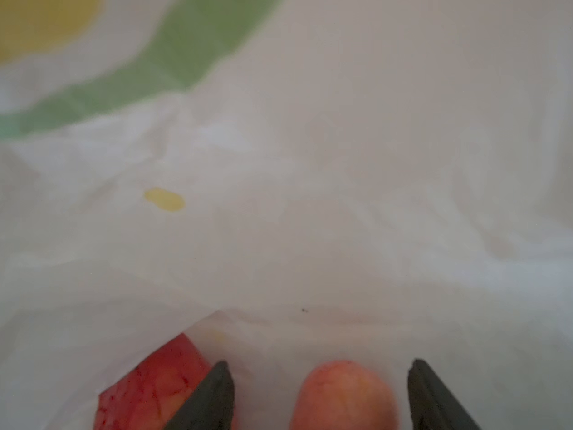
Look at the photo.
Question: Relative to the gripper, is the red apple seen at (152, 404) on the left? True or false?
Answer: True.

